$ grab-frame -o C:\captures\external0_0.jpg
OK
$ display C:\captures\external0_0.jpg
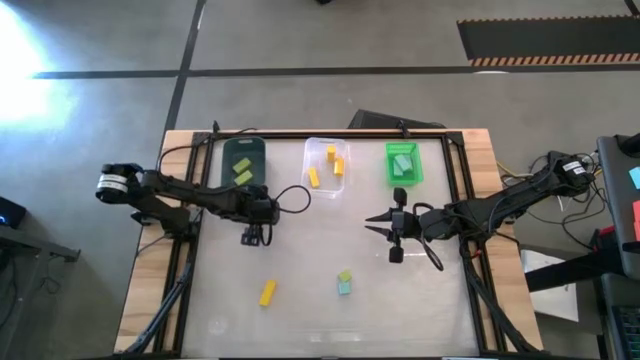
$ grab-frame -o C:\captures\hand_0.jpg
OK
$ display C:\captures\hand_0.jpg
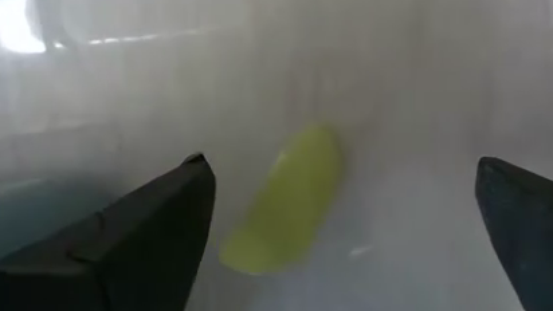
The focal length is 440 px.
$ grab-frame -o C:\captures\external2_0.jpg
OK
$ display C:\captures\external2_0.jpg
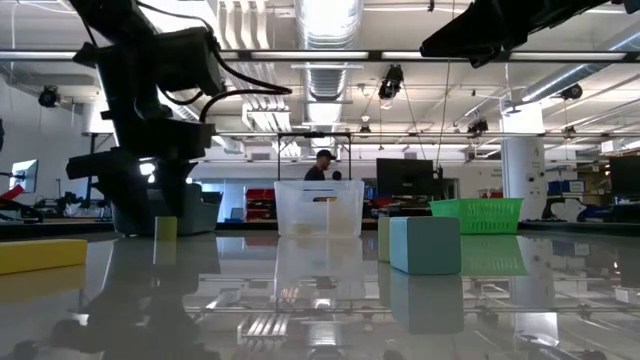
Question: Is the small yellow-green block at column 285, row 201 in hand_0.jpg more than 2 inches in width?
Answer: No

